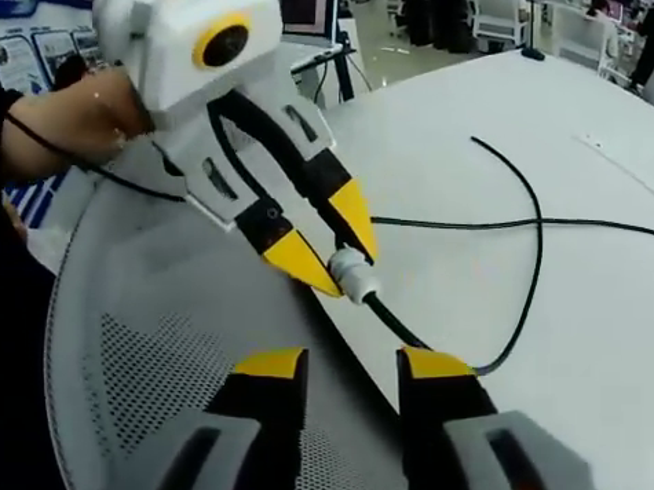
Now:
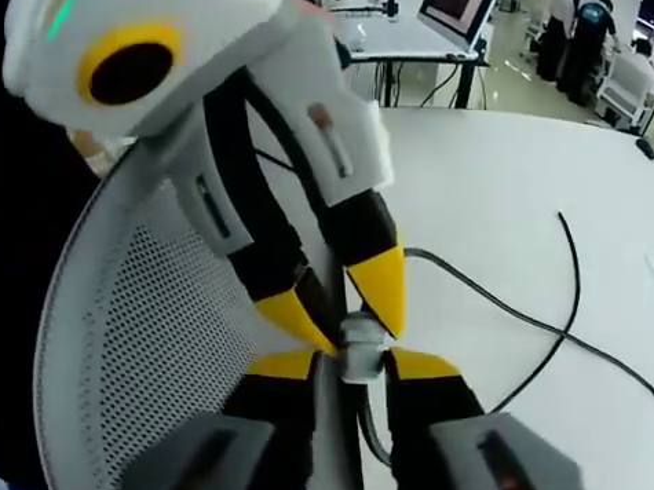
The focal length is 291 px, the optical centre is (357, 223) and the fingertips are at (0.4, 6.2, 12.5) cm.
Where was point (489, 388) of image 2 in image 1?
[499, 313]
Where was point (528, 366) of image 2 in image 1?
[527, 263]
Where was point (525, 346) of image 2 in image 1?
[507, 247]
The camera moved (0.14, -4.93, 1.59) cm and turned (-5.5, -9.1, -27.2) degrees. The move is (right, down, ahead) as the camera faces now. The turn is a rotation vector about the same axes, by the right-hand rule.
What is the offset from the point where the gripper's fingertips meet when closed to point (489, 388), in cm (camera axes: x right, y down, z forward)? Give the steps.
Same point in image 1: (499, 313)
Lens distortion: too large to triangulate
Depth by eye ≈ 24.7 cm
Right of the camera ≈ 13.9 cm
Down from the camera ≈ 17.4 cm
From the fingertips = (right, down, depth) − fingertips = (13.9, 17.4, 24.7) − (0.4, 6.2, 12.5) = (13.5, 11.2, 12.2) cm
Is that point where the fingertips would close? no
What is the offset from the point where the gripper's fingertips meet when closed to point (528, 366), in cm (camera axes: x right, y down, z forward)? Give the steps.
Same point in image 1: (527, 263)
Lens distortion: too large to triangulate
Depth by eye ≈ 25.8 cm
Right of the camera ≈ 19.3 cm
Down from the camera ≈ 16.2 cm
From the fingertips = (right, down, depth) − fingertips = (19.3, 16.2, 25.8) − (0.4, 6.2, 12.5) = (18.9, 10.0, 13.3) cm
Is that point where the fingertips would close? no
